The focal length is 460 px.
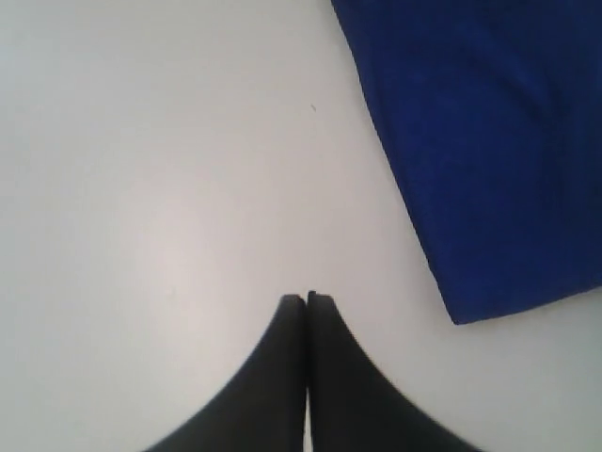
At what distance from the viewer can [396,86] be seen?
1.020 ft

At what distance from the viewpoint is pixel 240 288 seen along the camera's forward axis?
1.084 ft

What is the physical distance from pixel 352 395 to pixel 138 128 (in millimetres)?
309

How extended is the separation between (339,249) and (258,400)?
256 mm

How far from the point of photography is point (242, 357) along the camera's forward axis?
32.8 cm

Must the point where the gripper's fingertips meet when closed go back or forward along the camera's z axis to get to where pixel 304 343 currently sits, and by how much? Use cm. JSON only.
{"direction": "back", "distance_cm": 2.9}

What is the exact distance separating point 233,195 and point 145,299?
3.89 inches

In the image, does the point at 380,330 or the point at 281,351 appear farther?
the point at 380,330

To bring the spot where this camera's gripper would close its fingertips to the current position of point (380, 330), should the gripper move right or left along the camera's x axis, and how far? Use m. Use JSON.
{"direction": "right", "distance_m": 0.054}

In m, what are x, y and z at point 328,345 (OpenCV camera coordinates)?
(0.006, 0.027, 0.089)

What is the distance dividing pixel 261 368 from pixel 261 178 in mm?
257

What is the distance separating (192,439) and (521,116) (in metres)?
0.301

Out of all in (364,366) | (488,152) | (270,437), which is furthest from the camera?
(488,152)

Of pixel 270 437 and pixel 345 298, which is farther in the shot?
pixel 345 298

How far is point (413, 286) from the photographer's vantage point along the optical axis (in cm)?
32.0

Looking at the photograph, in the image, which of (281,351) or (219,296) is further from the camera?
(219,296)

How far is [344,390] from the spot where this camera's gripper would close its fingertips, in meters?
0.045

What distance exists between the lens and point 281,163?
0.331 metres

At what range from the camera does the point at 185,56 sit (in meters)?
0.341

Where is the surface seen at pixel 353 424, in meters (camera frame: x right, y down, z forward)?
(0.007, 0.030, 0.065)

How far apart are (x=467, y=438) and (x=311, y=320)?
0.273m

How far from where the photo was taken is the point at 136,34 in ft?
1.131

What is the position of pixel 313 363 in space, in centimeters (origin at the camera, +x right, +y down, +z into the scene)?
(0.3, 3.0, 8.7)

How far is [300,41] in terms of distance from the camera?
332 mm

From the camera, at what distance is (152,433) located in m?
0.331

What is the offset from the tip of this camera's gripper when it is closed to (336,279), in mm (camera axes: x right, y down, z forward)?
(24, 20, 205)

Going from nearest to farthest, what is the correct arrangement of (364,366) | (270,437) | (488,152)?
1. (270,437)
2. (364,366)
3. (488,152)
